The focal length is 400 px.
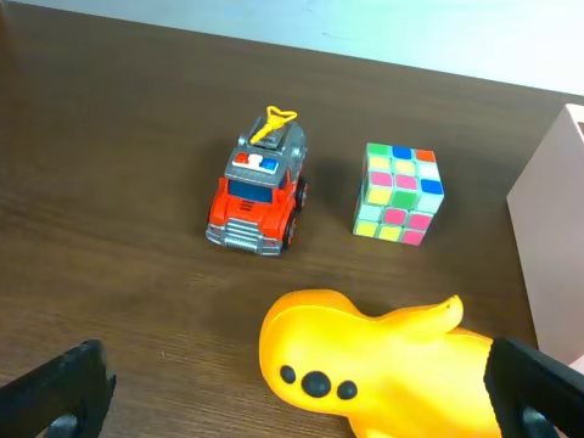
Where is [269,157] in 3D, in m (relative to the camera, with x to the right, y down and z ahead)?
(-0.015, -0.042, 0.274)

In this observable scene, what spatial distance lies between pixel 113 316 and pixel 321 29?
1.602 feet

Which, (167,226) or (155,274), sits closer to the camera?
(155,274)

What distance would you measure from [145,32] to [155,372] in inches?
20.64

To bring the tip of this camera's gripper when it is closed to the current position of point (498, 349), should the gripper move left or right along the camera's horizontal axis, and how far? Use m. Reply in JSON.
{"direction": "right", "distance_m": 0.046}

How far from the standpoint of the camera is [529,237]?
1.022 feet

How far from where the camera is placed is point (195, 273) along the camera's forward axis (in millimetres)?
287

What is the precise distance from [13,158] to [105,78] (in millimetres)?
165

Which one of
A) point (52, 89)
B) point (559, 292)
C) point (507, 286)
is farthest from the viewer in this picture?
point (52, 89)

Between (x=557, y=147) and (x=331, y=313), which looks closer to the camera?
(x=331, y=313)

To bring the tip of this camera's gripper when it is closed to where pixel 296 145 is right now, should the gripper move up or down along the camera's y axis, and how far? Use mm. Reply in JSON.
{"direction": "up", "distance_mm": 90}

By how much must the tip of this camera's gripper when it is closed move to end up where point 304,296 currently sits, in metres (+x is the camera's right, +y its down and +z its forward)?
(0.005, 0.008, 0.120)

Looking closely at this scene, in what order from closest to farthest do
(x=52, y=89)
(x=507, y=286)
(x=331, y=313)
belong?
1. (x=331, y=313)
2. (x=507, y=286)
3. (x=52, y=89)

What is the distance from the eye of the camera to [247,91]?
482 millimetres

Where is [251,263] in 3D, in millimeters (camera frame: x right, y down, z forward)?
(-30, 33, 297)

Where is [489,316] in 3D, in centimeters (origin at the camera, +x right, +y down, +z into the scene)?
(14.3, 7.1, 27.9)

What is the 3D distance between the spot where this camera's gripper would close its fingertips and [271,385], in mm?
119

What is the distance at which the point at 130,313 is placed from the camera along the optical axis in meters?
0.260

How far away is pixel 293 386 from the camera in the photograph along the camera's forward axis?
0.192 m

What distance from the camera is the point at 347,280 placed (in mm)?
293

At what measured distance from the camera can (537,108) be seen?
51.6 centimetres

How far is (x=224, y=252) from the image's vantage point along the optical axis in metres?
0.303

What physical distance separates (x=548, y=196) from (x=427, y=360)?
0.194m

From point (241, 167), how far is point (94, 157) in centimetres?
18.2

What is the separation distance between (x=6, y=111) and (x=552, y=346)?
1.734ft

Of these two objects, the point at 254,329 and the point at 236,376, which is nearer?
the point at 236,376

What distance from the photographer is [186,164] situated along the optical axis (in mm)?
373
